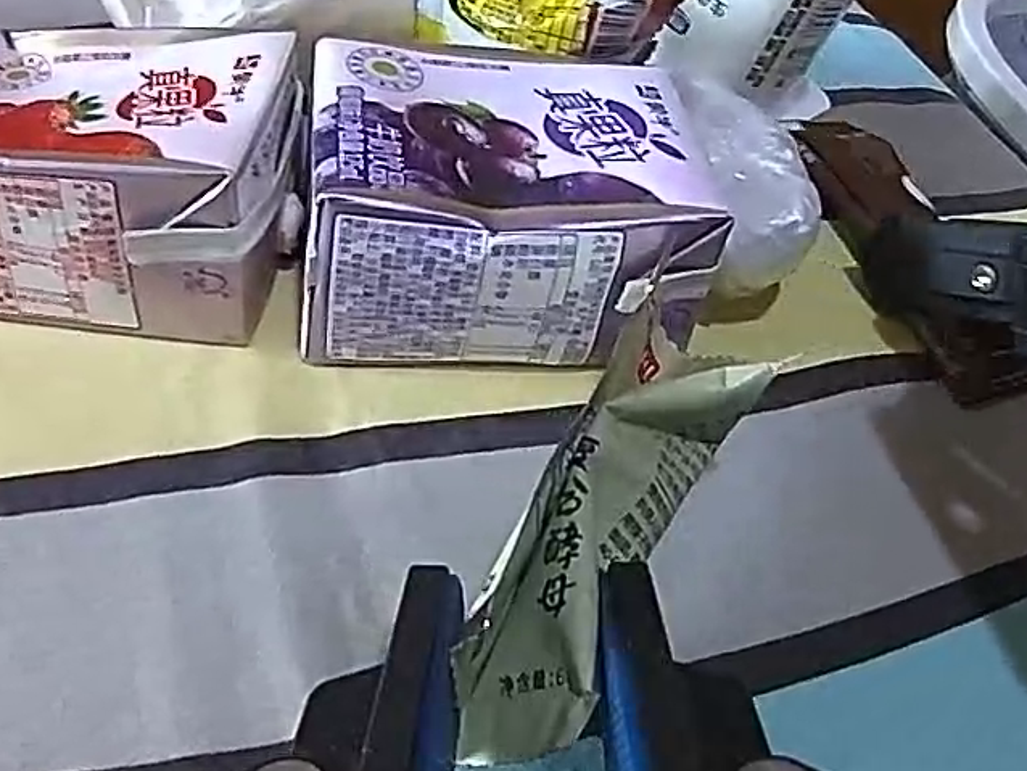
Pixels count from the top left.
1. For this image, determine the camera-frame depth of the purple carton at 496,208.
It's about 15.5 cm away.
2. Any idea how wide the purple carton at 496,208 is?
It measures about 6.8 cm.
